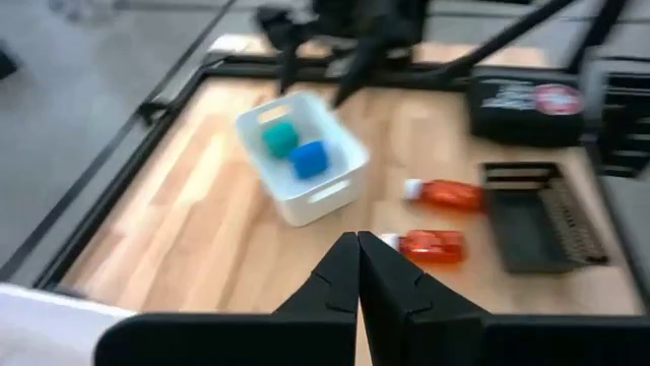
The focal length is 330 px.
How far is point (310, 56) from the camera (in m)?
0.79
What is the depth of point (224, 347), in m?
0.04
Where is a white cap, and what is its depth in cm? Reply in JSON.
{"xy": [411, 183], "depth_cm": 52.3}
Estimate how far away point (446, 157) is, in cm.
56.6
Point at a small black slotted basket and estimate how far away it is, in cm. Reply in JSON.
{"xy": [544, 233], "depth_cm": 46.5}
